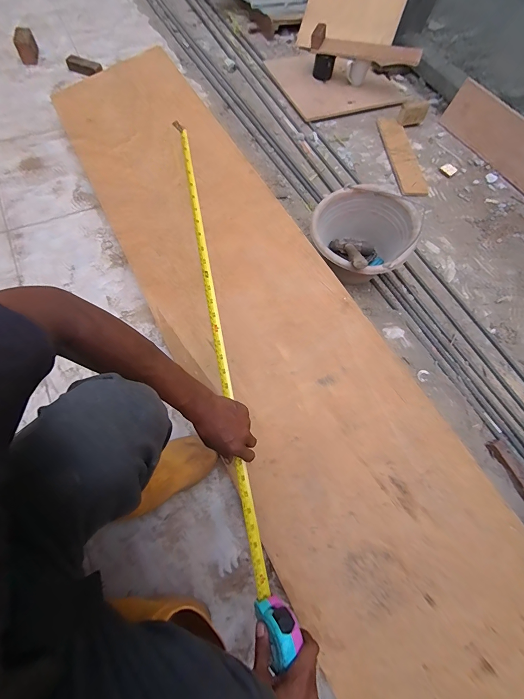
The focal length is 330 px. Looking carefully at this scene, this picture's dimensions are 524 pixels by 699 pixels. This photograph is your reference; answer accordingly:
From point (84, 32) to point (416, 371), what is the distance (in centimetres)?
192.0

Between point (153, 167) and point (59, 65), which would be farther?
point (59, 65)

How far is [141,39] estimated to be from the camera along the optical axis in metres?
1.47

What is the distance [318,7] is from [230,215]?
131.3cm

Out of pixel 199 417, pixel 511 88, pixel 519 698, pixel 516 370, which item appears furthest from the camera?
pixel 511 88

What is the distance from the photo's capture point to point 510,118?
3.845 ft

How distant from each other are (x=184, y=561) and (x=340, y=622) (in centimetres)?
29.8

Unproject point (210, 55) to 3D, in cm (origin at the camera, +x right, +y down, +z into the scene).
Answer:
(-22.1, -125.3, 139.6)

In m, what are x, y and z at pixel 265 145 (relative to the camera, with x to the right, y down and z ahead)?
(0.013, -0.732, 1.173)

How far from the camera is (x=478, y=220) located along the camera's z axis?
1.09 m

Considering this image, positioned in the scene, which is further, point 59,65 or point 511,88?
point 511,88

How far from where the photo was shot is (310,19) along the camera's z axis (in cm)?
143.5

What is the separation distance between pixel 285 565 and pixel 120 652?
1.092 ft

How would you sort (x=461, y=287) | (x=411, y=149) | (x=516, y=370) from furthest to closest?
(x=411, y=149) → (x=461, y=287) → (x=516, y=370)

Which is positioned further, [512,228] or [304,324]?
[512,228]

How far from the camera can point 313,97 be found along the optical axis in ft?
4.24

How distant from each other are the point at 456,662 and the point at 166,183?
3.821ft

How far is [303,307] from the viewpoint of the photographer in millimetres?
723

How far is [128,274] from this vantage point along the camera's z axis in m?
0.90

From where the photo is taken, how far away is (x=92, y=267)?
90.3 cm

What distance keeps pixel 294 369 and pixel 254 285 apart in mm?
222

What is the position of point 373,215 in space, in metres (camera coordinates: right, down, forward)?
(0.316, -0.381, 0.932)

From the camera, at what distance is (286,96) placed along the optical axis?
1.30 m
